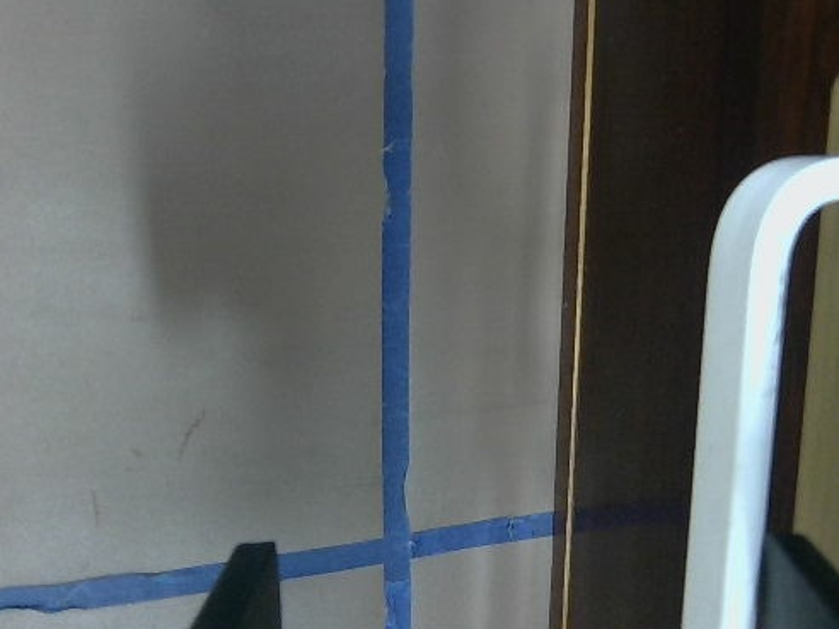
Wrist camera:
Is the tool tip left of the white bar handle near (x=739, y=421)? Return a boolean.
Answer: True
